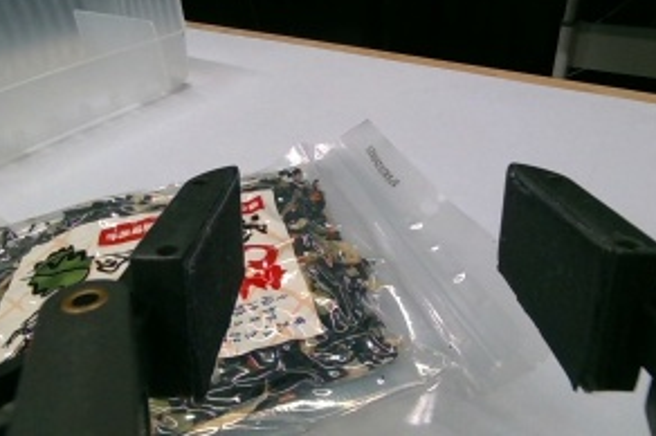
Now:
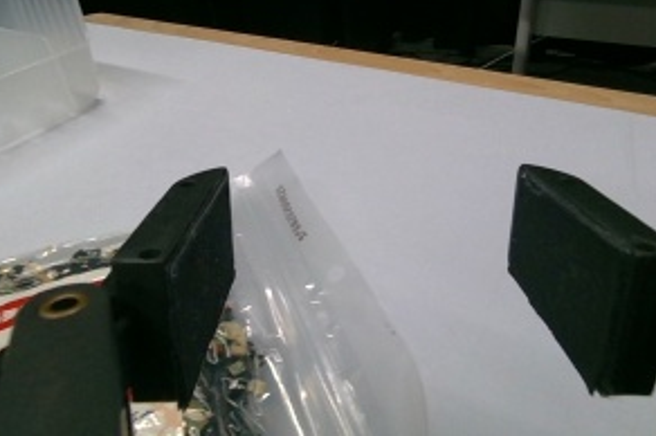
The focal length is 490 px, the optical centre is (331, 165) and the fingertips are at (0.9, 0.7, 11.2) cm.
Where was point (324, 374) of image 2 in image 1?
[433, 277]
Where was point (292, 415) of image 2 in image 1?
[407, 304]
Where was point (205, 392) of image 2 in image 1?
[329, 285]
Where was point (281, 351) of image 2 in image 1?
[389, 264]
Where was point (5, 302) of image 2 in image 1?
[144, 218]
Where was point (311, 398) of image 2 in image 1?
[421, 295]
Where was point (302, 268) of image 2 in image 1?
[397, 206]
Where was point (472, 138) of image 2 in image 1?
[536, 123]
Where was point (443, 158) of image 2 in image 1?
[511, 136]
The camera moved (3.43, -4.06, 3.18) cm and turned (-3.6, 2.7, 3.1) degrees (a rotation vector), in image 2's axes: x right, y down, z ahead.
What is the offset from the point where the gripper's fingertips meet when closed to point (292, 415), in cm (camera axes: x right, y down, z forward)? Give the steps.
In image 1: (407, 304)
Lens distortion: small
Corrected for the turn = (407, 304) rotated by (3.6, -2.7, -3.1) degrees = (389, 267)
Parallax in y = 267 − 415 = -148 px
Pixels from centre = 267 − 165 = 102 px
Depth = (focal length × move down − pixels from centre × move ahead) ÷ parallax = (490 × (-4.06) − 102 × 3.18) ÷ (-148) = (-1989.4 − 324.36) ÷ (-148) = -2313.76 ÷ (-148) = 15.6 cm
Right of the camera = (x − centre x) × depth ÷ focal length = (292 − 331) × 15.6 ÷ 490 = -1.2 cm
Down from the camera = (y − centre y) × depth ÷ focal length = (415 − 165) × 15.6 ÷ 490 = 8.0 cm
Offset = (right, down, depth) − fingertips = (-1.2, 8.0, 15.6) − (0.9, 0.7, 11.2) = (-2.1, 7.3, 4.4) cm
Between the fingers? no
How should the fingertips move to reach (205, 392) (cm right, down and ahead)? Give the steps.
In image 1: (329, 285)
Lens distortion: small
Corrected for the turn = (329, 285) rotated by (3.6, -2.7, -3.1) degrees = (312, 253)
Parallax in y = 253 − 392 = -139 px
Pixels from centre = 253 − 165 = 88 px
Depth = (focal length × move down − pixels from centre × move ahead) ÷ parallax = (490 × (-4.06) − 88 × 3.18) ÷ (-139) = (-1989.4 − 279.84) ÷ (-139) = -2269.24 ÷ (-139) = 16.3 cm
Right of the camera = (x − centre x) × depth ÷ focal length = (205 − 331) × 16.3 ÷ 490 = -4.2 cm
Down from the camera = (y − centre y) × depth ÷ focal length = (392 − 165) × 16.3 ÷ 490 = 7.6 cm
Offset = (right, down, depth) − fingertips = (-4.2, 7.6, 16.3) − (0.9, 0.7, 11.2) = (-5.1, 6.9, 5.1) cm
Between the fingers? no
